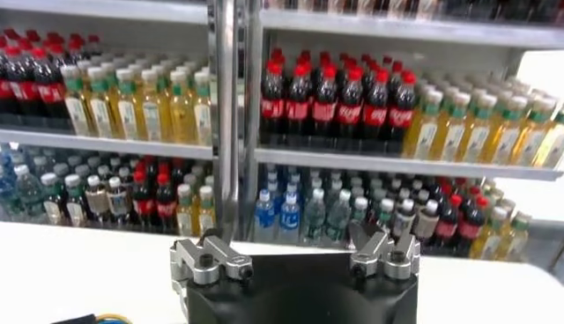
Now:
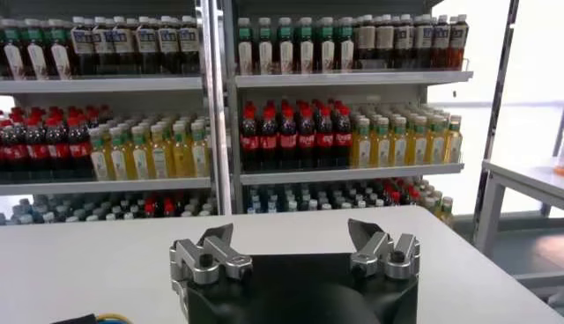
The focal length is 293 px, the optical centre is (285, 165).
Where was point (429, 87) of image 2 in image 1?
[527, 53]
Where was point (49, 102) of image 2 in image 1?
[28, 23]
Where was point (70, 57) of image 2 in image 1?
out of view
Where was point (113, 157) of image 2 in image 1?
[93, 106]
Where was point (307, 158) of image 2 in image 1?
[346, 138]
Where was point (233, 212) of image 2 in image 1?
[242, 194]
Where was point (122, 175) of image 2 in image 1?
[106, 132]
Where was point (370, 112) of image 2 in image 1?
[441, 81]
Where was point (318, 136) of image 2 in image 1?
[366, 110]
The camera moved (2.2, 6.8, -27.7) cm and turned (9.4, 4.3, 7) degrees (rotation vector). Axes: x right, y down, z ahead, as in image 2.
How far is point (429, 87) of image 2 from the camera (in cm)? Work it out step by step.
In image 1: (527, 53)
Lens distortion: small
With the camera's turn undone = (527, 53) rotated by (-9.4, -4.3, -7) degrees = (470, 86)
Disparity in x = 470 - 429 = 41 px
Pixels from centre = 470 - 285 = 185 px
Depth = (focal length * move right - pixels from centre * move ahead) / disparity = (293 * 2.2 - 185 * (-27.7)) / 41 = (644.6 - (-5124.5)) / 41 = 5769.1 / 41 = 140.7 cm
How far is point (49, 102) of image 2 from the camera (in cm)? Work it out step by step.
In image 1: (28, 23)
Lens distortion: small
With the camera's turn undone = (28, 23) rotated by (-9.4, -4.3, -7) degrees = (-10, 104)
Disparity in x = -10 - 49 = -59 px
Pixels from centre = -10 - 285 = -295 px
Depth = (focal length * move right - pixels from centre * move ahead) / disparity = (293 * 2.2 - (-295) * (-27.7)) / (-59) = (644.6 - 8171.5) / (-59) = -7526.9 / (-59) = 127.6 cm
